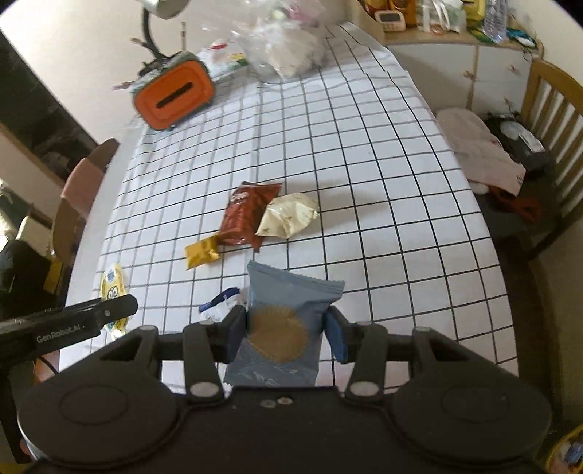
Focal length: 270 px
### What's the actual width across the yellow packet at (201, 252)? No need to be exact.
~32 mm

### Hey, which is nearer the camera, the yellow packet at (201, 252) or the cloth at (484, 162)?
the yellow packet

